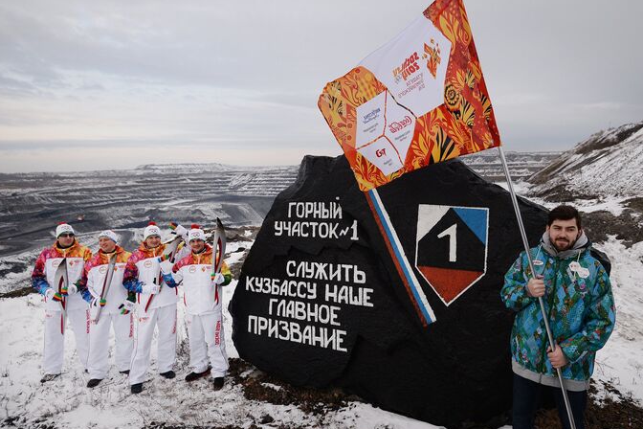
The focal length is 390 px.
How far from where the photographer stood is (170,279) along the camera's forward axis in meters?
5.75

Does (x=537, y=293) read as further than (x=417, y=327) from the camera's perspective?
No

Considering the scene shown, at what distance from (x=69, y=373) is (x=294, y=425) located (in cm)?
401

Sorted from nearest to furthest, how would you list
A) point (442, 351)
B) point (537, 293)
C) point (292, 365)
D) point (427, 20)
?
point (537, 293) < point (427, 20) < point (442, 351) < point (292, 365)

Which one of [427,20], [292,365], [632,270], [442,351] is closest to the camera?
[427,20]

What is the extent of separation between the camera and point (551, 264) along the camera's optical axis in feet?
9.48

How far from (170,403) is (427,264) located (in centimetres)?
380

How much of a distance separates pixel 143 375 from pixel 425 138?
508 cm

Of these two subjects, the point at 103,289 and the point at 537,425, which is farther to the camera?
the point at 103,289

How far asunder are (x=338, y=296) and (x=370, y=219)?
3.61 feet

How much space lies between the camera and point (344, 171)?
5.14 meters

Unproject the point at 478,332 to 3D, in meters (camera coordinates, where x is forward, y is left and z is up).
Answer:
(4.14, -1.69, -1.26)

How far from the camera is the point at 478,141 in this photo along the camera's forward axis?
10.7 ft

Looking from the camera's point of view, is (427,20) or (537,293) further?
(427,20)

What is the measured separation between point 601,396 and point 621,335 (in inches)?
121

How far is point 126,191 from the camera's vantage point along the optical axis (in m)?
70.5

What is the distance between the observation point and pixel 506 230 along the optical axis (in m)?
4.12

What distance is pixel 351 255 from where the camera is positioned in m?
5.03

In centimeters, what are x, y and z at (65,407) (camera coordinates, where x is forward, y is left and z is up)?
(527, 340, -256)

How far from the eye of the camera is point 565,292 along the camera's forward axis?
2809mm

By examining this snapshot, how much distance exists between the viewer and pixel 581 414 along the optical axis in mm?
2945

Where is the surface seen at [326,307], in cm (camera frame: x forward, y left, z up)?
(515, -7, -123)

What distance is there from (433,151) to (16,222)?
155 ft
